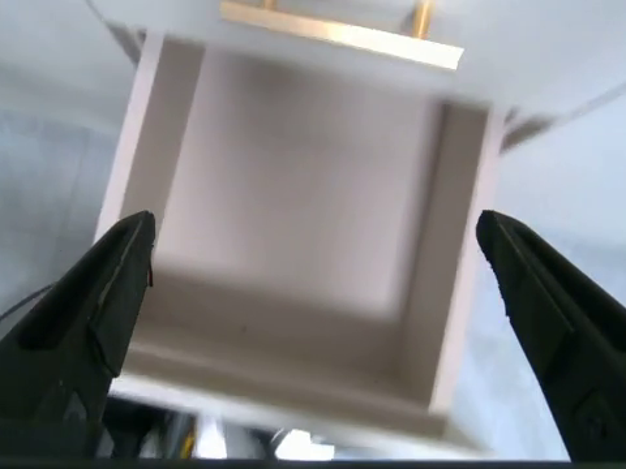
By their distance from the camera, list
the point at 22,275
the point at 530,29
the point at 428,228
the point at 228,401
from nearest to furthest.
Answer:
1. the point at 530,29
2. the point at 228,401
3. the point at 428,228
4. the point at 22,275

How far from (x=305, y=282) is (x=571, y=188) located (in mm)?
340

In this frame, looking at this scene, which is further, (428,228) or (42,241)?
(42,241)

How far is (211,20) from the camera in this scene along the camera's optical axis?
29.5 centimetres

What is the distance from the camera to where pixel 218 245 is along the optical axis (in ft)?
1.721

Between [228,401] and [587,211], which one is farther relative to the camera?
[587,211]

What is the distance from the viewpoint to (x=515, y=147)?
43.2cm

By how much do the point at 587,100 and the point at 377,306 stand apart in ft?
1.032

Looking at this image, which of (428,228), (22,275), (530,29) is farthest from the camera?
(22,275)

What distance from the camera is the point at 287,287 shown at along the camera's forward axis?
533mm

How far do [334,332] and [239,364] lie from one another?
141mm

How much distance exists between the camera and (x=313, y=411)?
376mm

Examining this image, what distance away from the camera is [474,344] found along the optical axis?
903 millimetres

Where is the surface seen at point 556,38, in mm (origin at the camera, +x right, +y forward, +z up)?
(143, 258, 116)

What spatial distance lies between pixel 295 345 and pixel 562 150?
35.7 centimetres

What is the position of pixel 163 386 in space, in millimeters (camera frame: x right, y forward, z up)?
(-127, 355, -130)

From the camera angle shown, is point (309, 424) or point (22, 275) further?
point (22, 275)

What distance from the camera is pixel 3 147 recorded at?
85.9cm

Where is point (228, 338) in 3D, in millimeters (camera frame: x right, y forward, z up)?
(-104, 521, -128)

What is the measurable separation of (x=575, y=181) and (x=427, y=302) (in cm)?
22.4

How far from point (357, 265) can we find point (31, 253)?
71.9cm

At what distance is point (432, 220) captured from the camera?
1.645ft

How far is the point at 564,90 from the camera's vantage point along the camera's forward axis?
1.035 feet
